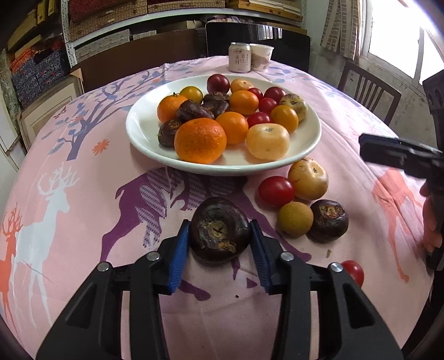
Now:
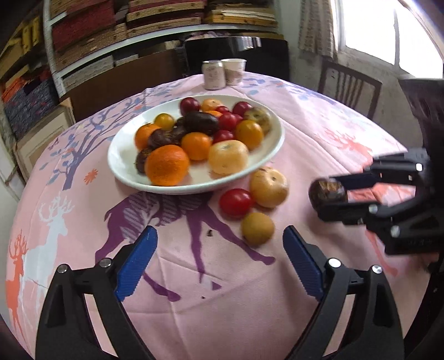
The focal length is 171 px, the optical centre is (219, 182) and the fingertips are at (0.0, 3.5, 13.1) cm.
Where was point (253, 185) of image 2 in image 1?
[295, 175]
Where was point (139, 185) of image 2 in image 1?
[167, 160]
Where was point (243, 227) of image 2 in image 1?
[280, 219]
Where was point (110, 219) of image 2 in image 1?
[122, 197]
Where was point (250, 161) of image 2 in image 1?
[290, 148]
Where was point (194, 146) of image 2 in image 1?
[229, 124]
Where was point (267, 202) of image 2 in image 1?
[307, 194]
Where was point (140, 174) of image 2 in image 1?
[163, 148]
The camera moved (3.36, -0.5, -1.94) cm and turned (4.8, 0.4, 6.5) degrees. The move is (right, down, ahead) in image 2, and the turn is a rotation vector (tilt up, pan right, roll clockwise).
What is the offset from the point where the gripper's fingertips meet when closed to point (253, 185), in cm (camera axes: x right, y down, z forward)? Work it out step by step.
Same point in image 1: (295, 175)
Lens distortion: too large to triangulate
Estimated depth ≈ 15.8 cm
Right of the camera = (x − centre x) × depth / focal length = (253 − 219) × 15.8 / 171 = 3.1 cm
Down from the camera = (y − centre y) × depth / focal length = (185 − 182) × 15.8 / 171 = 0.3 cm
Offset = (right, down, depth) − fingertips = (3.1, 0.3, 15.8) − (0.0, 3.5, 13.1) = (3.1, -3.2, 2.7) cm
Between the fingers? no
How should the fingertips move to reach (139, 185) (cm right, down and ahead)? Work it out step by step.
Same point in image 1: (167, 160)
Lens distortion: too large to triangulate
Estimated depth ≈ 15.1 cm
Right of the camera ≈ -7.6 cm
Down from the camera ≈ 0.3 cm
Offset = (right, down, depth) − fingertips = (-7.6, 0.3, 15.1) − (0.0, 3.5, 13.1) = (-7.6, -3.2, 2.0) cm
Between the fingers? no
